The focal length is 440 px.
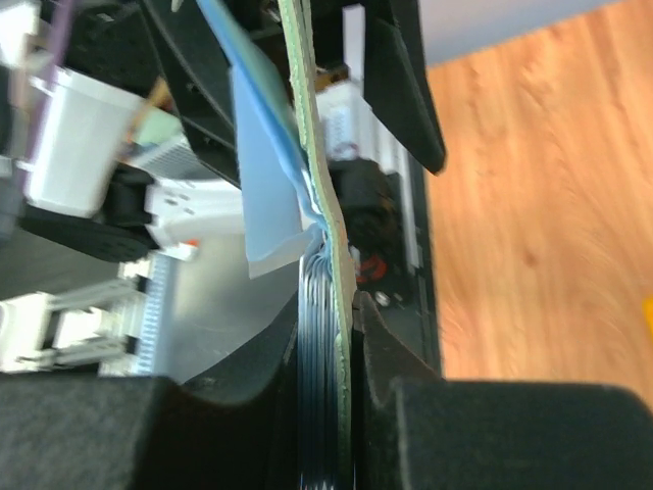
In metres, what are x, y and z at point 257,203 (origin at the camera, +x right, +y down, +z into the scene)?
(-0.017, -0.010, 0.109)

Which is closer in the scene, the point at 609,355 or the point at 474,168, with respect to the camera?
the point at 609,355

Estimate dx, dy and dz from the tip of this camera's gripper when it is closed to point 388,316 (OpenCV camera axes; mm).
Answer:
(77, 73, 409)

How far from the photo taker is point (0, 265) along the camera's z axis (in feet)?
9.944

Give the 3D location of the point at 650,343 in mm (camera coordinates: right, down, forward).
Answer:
(316, 96, 407)

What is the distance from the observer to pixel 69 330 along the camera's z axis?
2.908ft

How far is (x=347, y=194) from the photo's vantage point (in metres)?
0.481

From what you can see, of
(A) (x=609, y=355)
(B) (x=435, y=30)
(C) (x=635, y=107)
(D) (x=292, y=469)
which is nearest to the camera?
(D) (x=292, y=469)

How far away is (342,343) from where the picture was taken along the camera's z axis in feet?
0.304

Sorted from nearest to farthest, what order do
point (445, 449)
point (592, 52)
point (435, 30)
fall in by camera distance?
point (445, 449) < point (592, 52) < point (435, 30)

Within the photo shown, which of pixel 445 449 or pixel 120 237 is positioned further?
pixel 120 237

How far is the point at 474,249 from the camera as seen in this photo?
53.2 centimetres

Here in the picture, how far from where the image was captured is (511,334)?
475mm

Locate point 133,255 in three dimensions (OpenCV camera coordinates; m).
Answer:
(-0.205, 0.011, 0.478)

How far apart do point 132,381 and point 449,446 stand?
0.024 m

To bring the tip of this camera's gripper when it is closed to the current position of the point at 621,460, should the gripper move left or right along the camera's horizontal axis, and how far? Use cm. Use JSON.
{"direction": "right", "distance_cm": 1.7}

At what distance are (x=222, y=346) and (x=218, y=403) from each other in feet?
2.185

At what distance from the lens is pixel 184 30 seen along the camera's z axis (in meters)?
0.169

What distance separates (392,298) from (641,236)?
0.939ft

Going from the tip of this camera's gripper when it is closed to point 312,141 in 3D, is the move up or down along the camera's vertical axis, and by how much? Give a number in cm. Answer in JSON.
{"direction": "up", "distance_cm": 4.3}

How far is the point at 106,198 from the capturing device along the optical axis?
45.2cm

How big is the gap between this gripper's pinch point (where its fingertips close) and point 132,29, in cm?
22.1

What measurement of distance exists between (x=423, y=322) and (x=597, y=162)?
27.8cm

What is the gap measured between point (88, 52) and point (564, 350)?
487 millimetres

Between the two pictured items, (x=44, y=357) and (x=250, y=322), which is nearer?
(x=250, y=322)

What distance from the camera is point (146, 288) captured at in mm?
815

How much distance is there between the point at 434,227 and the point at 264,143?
0.488 metres
